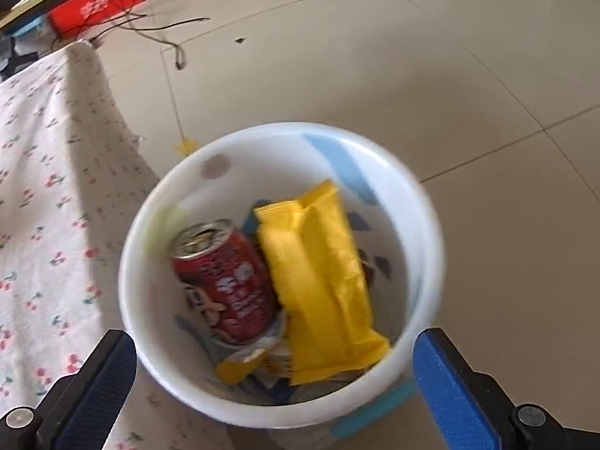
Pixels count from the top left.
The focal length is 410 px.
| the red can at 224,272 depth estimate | 25.6 centimetres |
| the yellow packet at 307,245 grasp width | 5.8 centimetres |
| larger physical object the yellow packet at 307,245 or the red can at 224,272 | the yellow packet |
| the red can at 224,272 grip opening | 5.9 centimetres |
